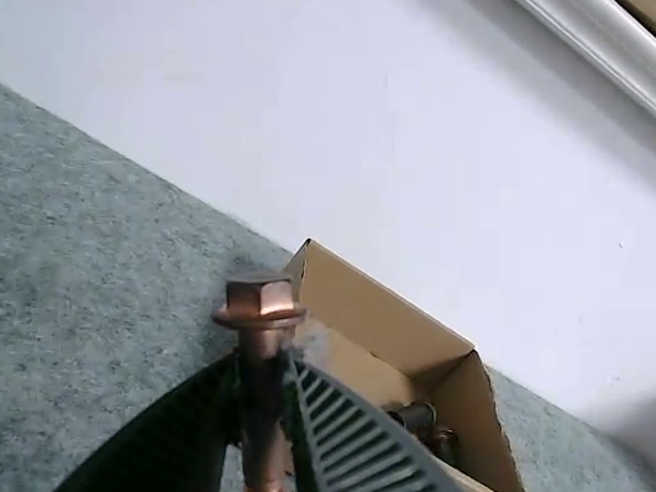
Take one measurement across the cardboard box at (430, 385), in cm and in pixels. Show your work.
True size: about 18.1 cm
Opposite edges: (289, 262), (513, 458)
Size in pixels = sqrt((513 - 289)^2 + (458 - 262)^2) = 298 px
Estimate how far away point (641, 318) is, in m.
0.495
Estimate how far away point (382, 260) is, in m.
0.471
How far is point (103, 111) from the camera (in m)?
0.411
